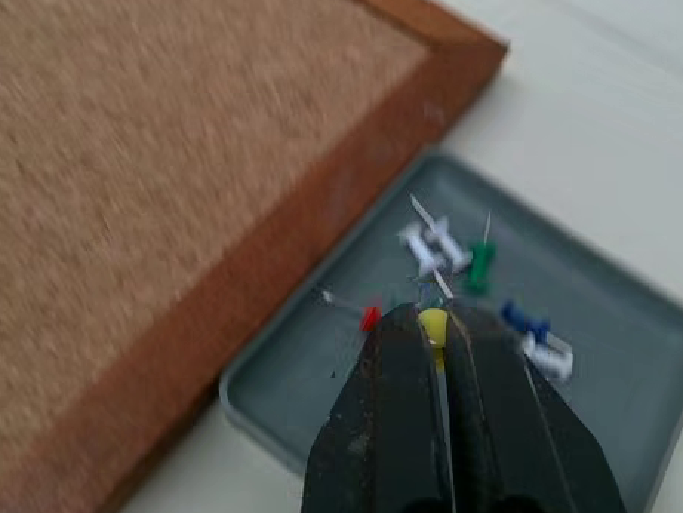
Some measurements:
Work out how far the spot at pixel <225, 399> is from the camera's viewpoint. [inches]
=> 5
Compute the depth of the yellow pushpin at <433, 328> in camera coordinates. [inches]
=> 3
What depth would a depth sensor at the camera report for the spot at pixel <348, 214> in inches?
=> 6
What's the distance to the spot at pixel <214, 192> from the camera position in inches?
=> 6
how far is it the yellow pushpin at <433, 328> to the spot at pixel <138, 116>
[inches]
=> 4
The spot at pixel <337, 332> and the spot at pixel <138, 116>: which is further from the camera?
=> spot at pixel <138, 116>
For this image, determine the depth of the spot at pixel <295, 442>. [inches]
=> 5
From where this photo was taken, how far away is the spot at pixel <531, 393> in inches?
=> 3
